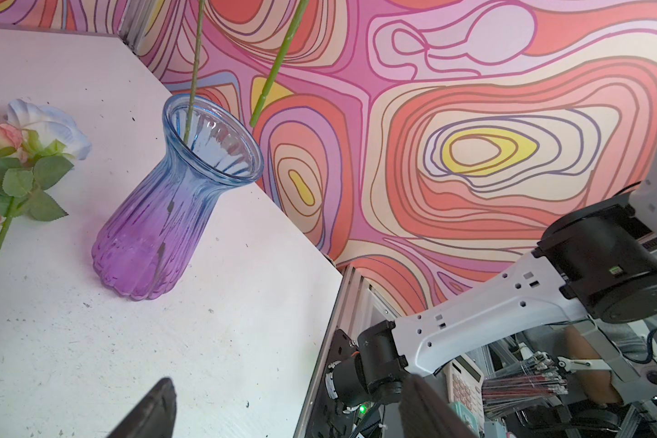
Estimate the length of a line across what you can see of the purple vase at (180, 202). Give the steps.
Real size ≈ 22.7 cm
Edge pixels: (131, 298), (227, 111)
Apparent size = √((227 - 131)² + (298 - 111)²) = 210 px
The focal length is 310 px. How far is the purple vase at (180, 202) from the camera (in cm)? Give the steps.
Distance from the camera = focal length · real size / apparent size = 310 · 22.7 / 210 = 33.5 cm
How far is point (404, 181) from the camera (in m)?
0.636
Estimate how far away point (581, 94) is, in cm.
49.0
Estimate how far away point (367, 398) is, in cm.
42.3
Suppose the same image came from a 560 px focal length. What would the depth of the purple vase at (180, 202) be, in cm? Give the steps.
Distance from the camera = focal length · real size / apparent size = 560 · 22.7 / 210 = 60.5 cm
